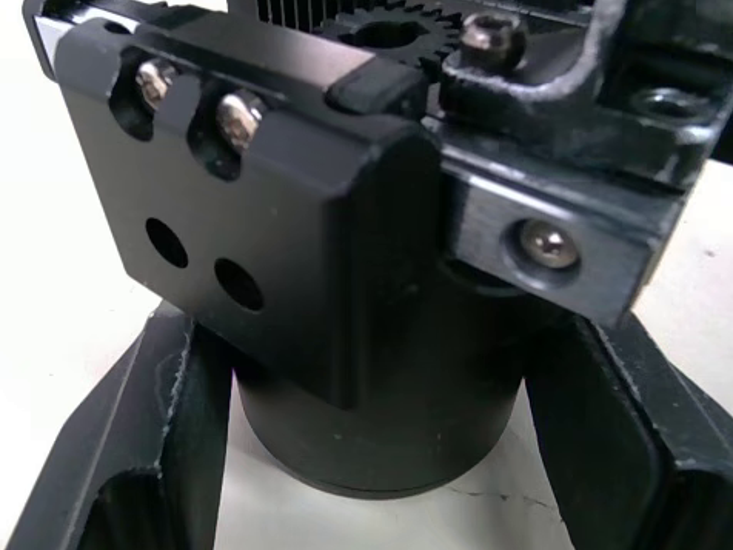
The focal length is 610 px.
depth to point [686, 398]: 65 millimetres
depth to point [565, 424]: 77 millimetres
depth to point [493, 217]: 54 millimetres
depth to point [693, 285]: 122 millimetres
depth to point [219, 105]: 52 millimetres
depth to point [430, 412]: 75 millimetres
